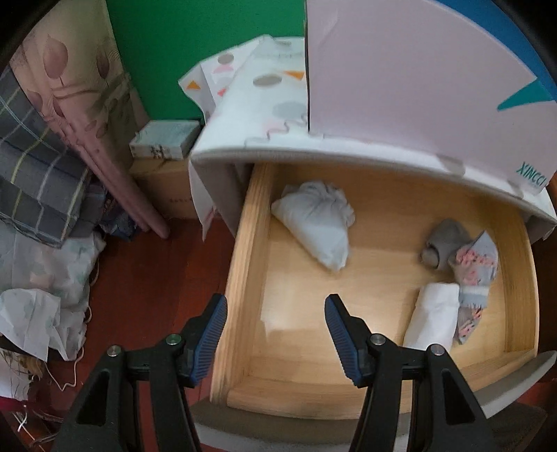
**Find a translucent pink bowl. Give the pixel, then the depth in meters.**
Not in view.

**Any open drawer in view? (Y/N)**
Y.

